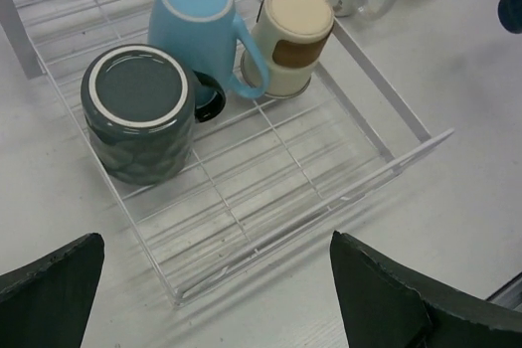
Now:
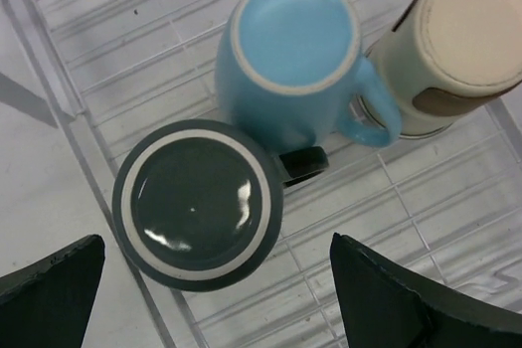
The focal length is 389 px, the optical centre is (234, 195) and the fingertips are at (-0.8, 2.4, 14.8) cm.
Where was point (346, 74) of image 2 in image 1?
[227, 13]
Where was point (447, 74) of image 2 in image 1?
[287, 29]
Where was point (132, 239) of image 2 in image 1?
[99, 108]
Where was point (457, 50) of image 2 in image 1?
[290, 18]
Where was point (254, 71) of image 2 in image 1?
[174, 10]
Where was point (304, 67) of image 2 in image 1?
[204, 9]
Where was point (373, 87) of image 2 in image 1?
[245, 35]
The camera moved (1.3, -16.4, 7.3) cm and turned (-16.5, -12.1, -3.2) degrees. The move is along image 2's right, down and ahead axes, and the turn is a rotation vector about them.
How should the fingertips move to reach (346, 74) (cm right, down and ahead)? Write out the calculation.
Same point in image 1: (227, 13)
Lens distortion: small
With the camera's turn undone = (227, 13) rotated by (16.5, 12.1, 3.2) degrees = (335, -155)
Shift in y = -155 − 74 = -229 px
Pixels from centre = -155 − 195 = -350 px
Depth = (focal length × move down − pixels from centre × move ahead) ÷ shift = (389 × (-16.4) − (-350) × 7.3) ÷ (-229) = (-6379.6 − (-2555)) ÷ (-229) = -3824.6 ÷ (-229) = 16.7 cm
Right of the camera = (x − centre x) × depth ÷ focal length = (346 − 234) × 16.7 ÷ 389 = 4.8 cm
Down from the camera = (y − centre y) × depth ÷ focal length = (74 − 195) × 16.7 ÷ 389 = -5.2 cm
From the fingertips = (right, down, depth) − fingertips = (4.8, -5.2, 16.7) − (-0.8, 2.4, 14.8) = (5.6, -7.6, 1.9) cm
Would closing now pinch that exact spot? no
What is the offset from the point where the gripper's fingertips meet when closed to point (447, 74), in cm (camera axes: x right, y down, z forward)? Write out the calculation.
Same point in image 1: (287, 29)
Lens distortion: small
With the camera's turn undone = (287, 29) rotated by (16.5, 12.1, 3.2) degrees = (411, -138)
Shift in y = -138 − 74 = -212 px
Pixels from centre = -138 − 195 = -333 px
Depth = (focal length × move down − pixels from centre × move ahead) ÷ shift = (389 × (-16.4) − (-333) × 7.3) ÷ (-212) = (-6379.6 − (-2430.9)) ÷ (-212) = -3948.7 ÷ (-212) = 18.6 cm
Right of the camera ≈ 10.3 cm
Down from the camera ≈ -5.9 cm
From the fingertips = (right, down, depth) − fingertips = (10.3, -5.9, 18.6) − (-0.8, 2.4, 14.8) = (11.1, -8.3, 3.8) cm
Would closing now pinch that exact spot? no
